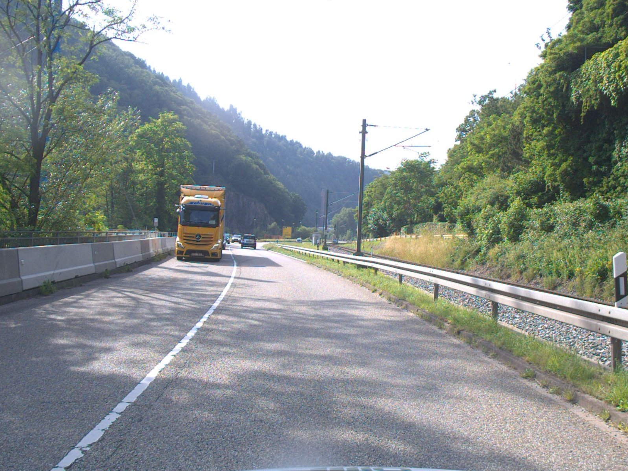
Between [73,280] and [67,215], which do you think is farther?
[67,215]

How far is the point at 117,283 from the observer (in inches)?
742

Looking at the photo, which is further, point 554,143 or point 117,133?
point 554,143

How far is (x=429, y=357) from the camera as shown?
815cm

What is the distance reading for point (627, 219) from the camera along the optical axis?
781 inches

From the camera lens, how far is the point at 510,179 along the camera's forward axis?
42.1 meters

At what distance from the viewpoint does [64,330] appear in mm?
10156

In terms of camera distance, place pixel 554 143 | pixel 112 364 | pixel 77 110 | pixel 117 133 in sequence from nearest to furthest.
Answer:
pixel 112 364 → pixel 77 110 → pixel 117 133 → pixel 554 143

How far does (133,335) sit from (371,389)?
4736 mm

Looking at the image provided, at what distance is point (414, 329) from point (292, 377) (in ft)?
14.8

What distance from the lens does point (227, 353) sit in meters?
8.34

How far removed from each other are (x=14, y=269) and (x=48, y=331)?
4607 mm

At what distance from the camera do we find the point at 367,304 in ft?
48.3

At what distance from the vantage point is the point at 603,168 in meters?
30.0

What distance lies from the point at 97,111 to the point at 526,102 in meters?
22.0

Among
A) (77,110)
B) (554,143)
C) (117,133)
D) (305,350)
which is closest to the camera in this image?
(305,350)

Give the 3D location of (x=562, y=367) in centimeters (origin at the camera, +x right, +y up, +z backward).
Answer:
(266, -135, -675)

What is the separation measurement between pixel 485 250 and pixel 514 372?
25667 mm

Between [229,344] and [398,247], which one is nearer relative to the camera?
[229,344]

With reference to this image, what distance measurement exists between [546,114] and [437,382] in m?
28.7

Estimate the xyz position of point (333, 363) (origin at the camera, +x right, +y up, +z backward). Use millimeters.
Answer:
(235, -1497, -7767)

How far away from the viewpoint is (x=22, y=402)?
19.3ft

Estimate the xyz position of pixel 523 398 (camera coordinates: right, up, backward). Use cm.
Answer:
(199, -148, -599)
